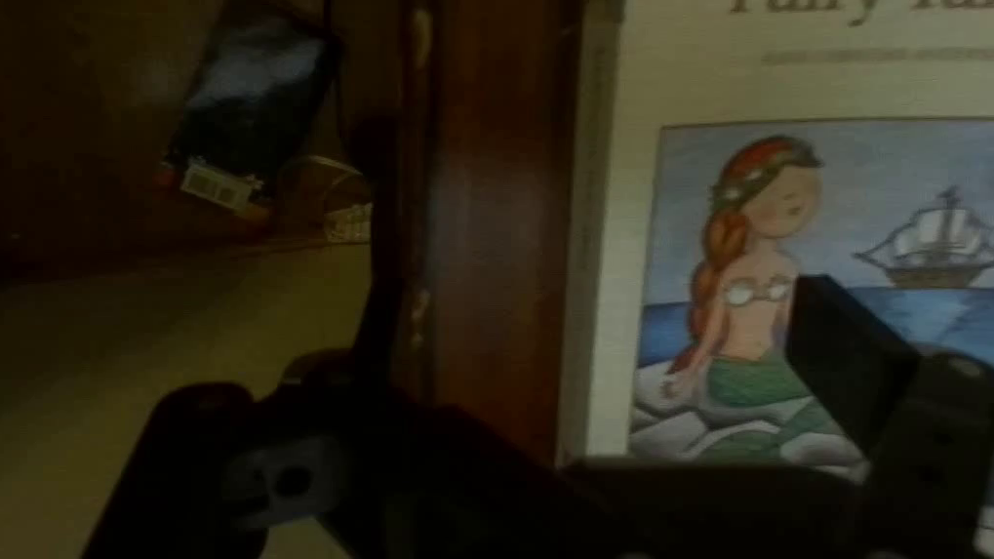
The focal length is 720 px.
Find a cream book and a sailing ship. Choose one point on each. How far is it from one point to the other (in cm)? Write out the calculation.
Cream book: pixel (835, 101), depth ≈ 16.8 cm
Sailing ship: pixel (934, 253), depth ≈ 18.3 cm
Difference in the image plane ≈ 4.9 cm
Depth difference = 18.3 - 16.8 = 1.5 cm
Distance = √(difference in the image plane² + depth difference²) = √(4.9² + 1.5²) = 5.1 cm
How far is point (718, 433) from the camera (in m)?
0.199
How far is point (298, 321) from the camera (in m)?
0.568
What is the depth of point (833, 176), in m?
0.175
